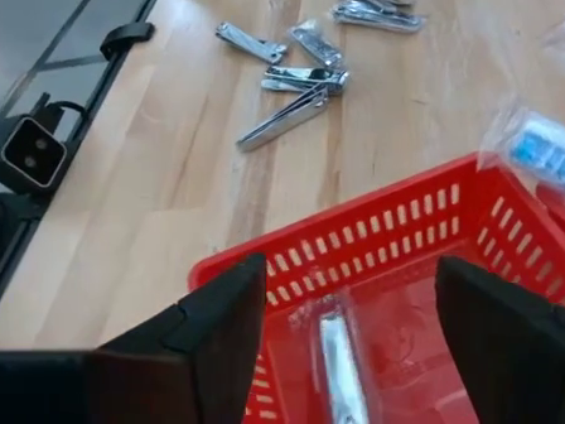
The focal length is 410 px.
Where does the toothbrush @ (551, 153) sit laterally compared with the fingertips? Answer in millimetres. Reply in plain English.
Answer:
The left/right gap between the gripper fingers and the toothbrush @ (551, 153) measures 84mm to the right.
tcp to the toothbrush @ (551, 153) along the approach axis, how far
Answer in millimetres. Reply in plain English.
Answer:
For the fingertips to be even with the toothbrush @ (551, 153), the arm must advance 60mm.
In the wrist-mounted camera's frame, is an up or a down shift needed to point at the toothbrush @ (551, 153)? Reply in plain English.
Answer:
To aim directly at the toothbrush @ (551, 153), the end effector must shift, in its own camera frame, up.
